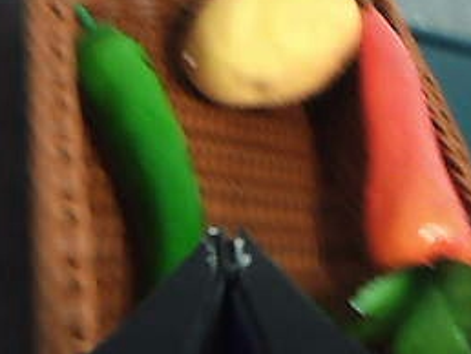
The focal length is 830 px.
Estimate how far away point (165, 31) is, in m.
0.396
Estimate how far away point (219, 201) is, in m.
0.337
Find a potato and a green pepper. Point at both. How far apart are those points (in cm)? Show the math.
Potato: at (272, 37), depth ≈ 34.5 cm
Green pepper: at (130, 110), depth ≈ 30.3 cm
Offset in the image plane ≈ 6.2 cm
Depth offset = 34.5 − 30.3 = 4.2 cm
Distance = √(offset in the image plane² + depth offset²) = √(6.2² + 4.2²) = 7.5 cm
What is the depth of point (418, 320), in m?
0.298
